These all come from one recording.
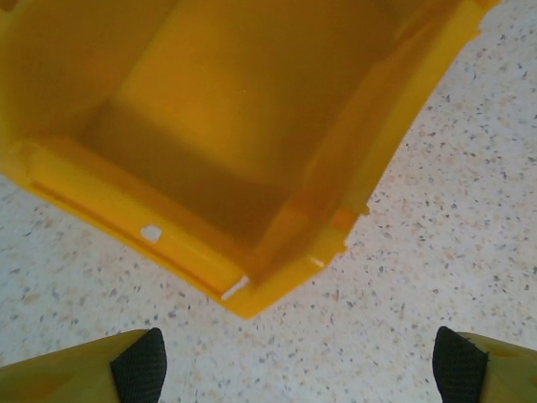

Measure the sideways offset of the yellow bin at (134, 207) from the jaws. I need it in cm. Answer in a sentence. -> With respect to the gripper tips, the lateral displacement of the yellow bin at (134, 207) is 6.4 cm left.
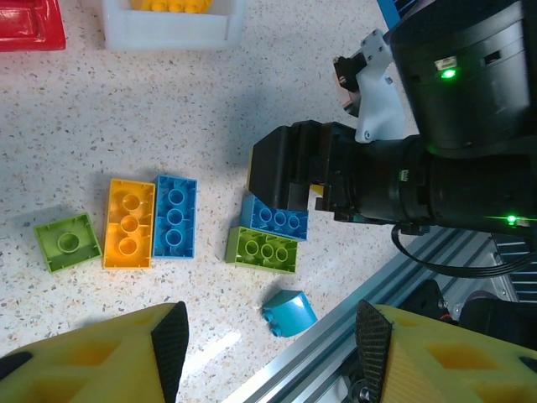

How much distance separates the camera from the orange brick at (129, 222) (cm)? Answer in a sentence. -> The range from the camera to the orange brick at (129, 222) is 23.6 cm.
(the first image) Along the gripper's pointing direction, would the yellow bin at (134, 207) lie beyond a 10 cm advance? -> no
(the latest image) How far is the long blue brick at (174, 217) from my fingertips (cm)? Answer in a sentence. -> The gap from the gripper tips to the long blue brick at (174, 217) is around 18.2 cm.
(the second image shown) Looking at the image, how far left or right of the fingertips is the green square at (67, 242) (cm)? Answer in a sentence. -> To be in line with the green square at (67, 242), the fingertips should slide 13.6 cm left.
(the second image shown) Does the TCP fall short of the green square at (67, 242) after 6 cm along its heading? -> yes
